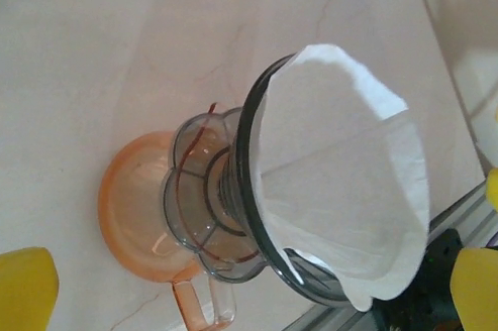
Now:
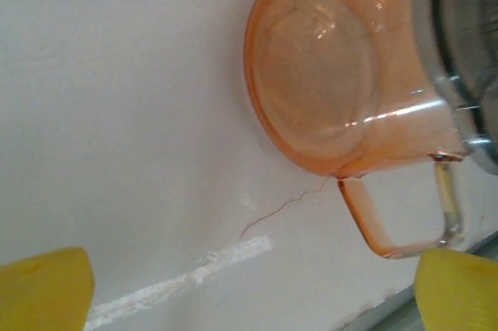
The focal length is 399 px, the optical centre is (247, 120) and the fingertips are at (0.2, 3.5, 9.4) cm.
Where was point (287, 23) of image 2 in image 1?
[135, 175]
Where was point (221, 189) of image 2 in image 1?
[91, 303]
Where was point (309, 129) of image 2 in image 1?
[153, 251]
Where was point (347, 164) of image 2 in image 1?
[178, 274]
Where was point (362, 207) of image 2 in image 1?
[188, 302]
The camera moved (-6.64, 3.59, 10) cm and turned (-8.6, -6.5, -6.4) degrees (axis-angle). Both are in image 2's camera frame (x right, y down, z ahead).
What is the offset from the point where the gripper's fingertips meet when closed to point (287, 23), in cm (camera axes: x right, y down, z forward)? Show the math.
Same point in image 1: (135, 175)
Lens distortion: small
Corrected for the turn = (135, 175) rotated by (8.6, 6.5, 6.4) degrees = (181, 104)
Shift in x = 181 − 287 = -106 px
Pixels from centre = 181 − 247 = -66 px
Depth = (focal length × move right − pixels from centre × move ahead) ÷ shift = (399 × (-6.64) − (-66) × 10) ÷ (-106) = (-2649.36 − (-660)) ÷ (-106) = -1989.36 ÷ (-106) = 18.8 cm
Right of the camera = (x − centre x) × depth ÷ focal length = (287 − 247) × 18.8 ÷ 399 = 1.9 cm
Down from the camera = (y − centre y) × depth ÷ focal length = (23 − 120) × 18.8 ÷ 399 = -4.6 cm
Offset = (right, down, depth) − fingertips = (1.9, -4.6, 18.8) − (0.2, 3.5, 9.4) = (1.7, -8.1, 9.4) cm
Between the fingers? no
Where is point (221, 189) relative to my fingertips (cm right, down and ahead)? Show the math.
Same point in image 1: (91, 303)
Lens distortion: small
Corrected for the turn = (91, 303) rotated by (8.6, 6.5, 6.4) degrees = (133, 215)
Shift in x = 133 − 221 = -88 px
Pixels from centre = 133 − 247 = -114 px
Depth = (focal length × move right − pixels from centre × move ahead) ÷ shift = (399 × (-6.64) − (-114) × 10) ÷ (-88) = (-2649.36 − (-1140)) ÷ (-88) = -1509.36 ÷ (-88) = 17.2 cm
Right of the camera = (x − centre x) × depth ÷ focal length = (221 − 247) × 17.2 ÷ 399 = -1.1 cm
Down from the camera = (y − centre y) × depth ÷ focal length = (189 − 120) × 17.2 ÷ 399 = 3.0 cm
Offset = (right, down, depth) − fingertips = (-1.1, 3.0, 17.2) − (0.2, 3.5, 9.4) = (-1.3, -0.5, 7.8) cm
Between the fingers? no
